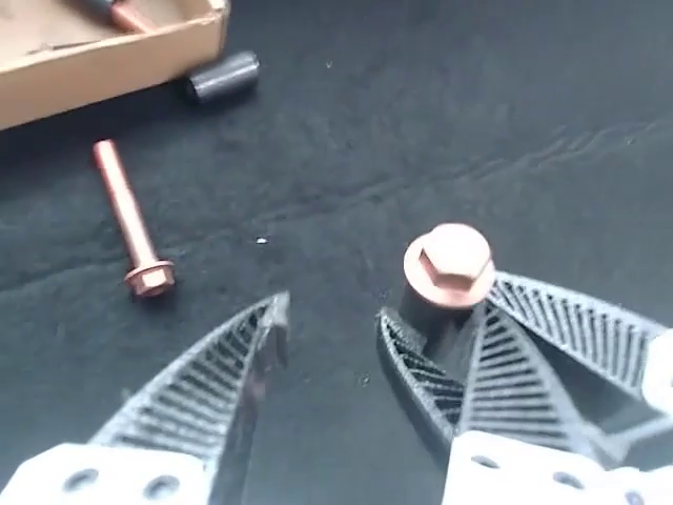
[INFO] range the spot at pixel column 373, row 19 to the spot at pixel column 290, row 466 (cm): 26.0
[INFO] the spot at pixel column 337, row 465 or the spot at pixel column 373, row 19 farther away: spot at pixel column 373, row 19
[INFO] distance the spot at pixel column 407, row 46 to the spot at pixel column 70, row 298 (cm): 23.5
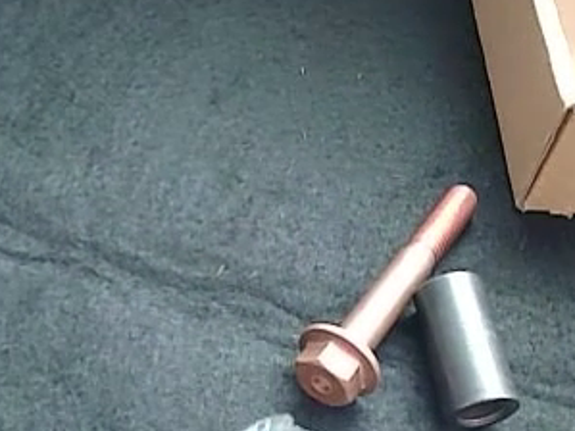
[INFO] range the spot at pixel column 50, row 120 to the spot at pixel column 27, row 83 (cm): 1.9
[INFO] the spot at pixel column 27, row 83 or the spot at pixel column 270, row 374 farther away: spot at pixel column 27, row 83
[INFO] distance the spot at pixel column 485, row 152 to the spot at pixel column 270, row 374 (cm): 11.6
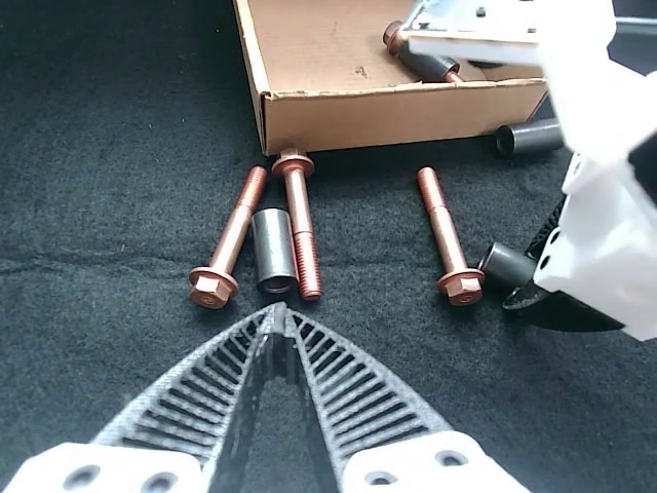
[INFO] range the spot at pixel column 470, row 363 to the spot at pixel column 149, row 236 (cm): 16.6
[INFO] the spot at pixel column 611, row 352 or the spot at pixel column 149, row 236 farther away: spot at pixel column 149, row 236
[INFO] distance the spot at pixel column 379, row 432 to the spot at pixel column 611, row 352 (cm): 16.1
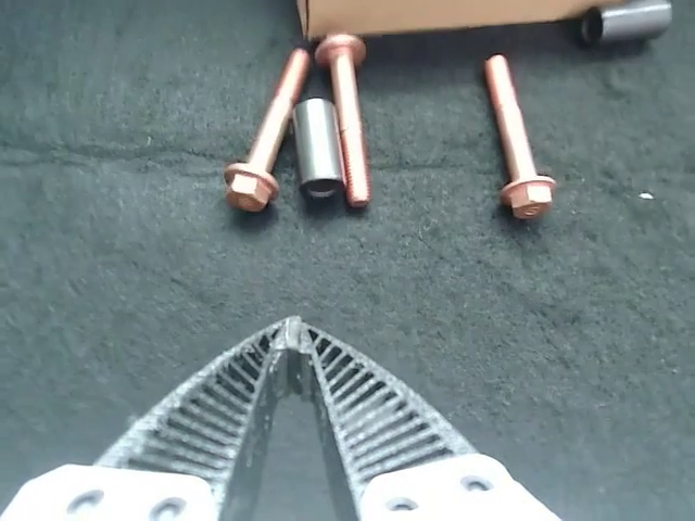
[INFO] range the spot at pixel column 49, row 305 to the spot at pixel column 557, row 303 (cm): 19.8
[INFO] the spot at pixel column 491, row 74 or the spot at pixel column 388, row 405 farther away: spot at pixel column 491, row 74
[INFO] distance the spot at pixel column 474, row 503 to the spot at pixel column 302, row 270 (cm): 13.4
